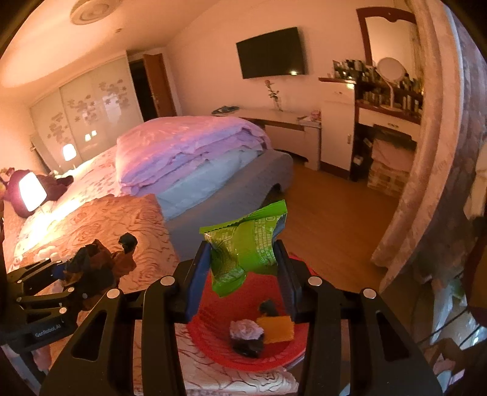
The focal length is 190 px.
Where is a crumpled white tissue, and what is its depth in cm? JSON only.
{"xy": [245, 329], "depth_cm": 31.0}
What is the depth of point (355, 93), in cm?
92.3
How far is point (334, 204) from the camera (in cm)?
116.3
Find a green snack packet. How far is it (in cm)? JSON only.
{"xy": [247, 247], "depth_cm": 10.3}
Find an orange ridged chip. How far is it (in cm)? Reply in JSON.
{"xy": [275, 329], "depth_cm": 31.4}
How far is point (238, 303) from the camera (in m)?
0.363
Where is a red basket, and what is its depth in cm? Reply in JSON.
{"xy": [213, 329], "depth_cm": 30.2}
